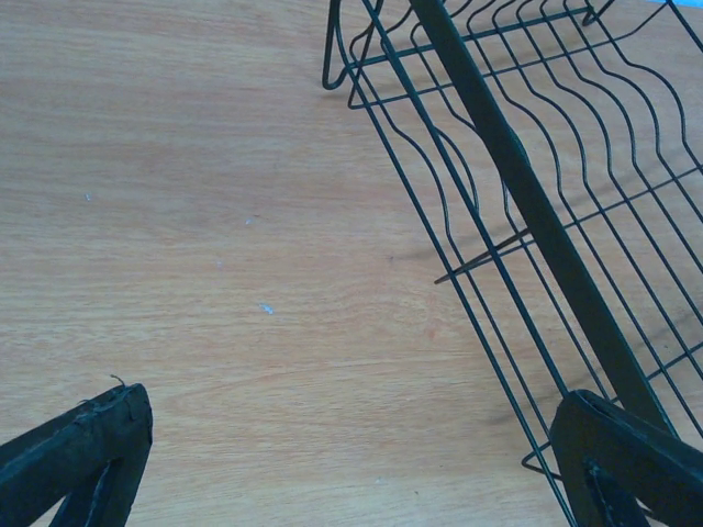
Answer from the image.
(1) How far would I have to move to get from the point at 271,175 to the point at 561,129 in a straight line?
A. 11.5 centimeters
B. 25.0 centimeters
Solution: B
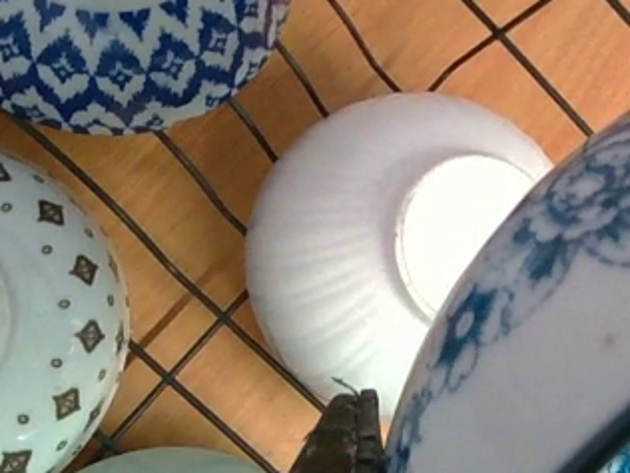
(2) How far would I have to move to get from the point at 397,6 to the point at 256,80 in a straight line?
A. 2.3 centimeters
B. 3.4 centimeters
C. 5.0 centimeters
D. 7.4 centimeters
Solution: D
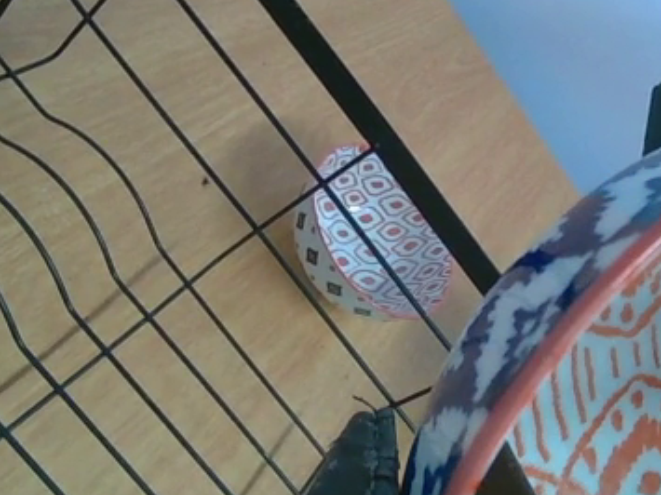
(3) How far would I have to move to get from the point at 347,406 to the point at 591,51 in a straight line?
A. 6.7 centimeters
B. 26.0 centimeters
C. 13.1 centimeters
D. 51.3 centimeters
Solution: D
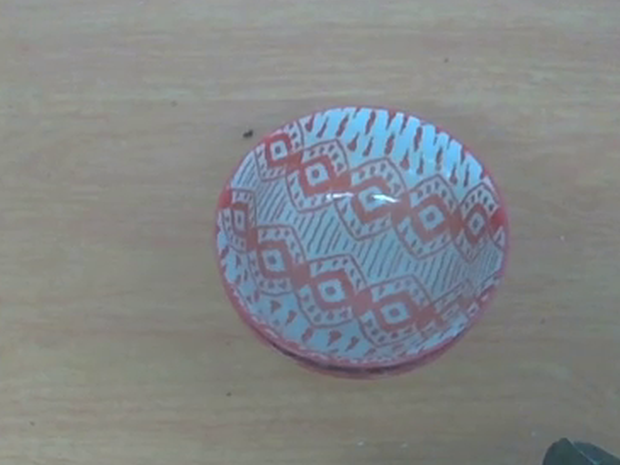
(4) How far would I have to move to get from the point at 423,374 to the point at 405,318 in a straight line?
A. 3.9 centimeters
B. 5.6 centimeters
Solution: A
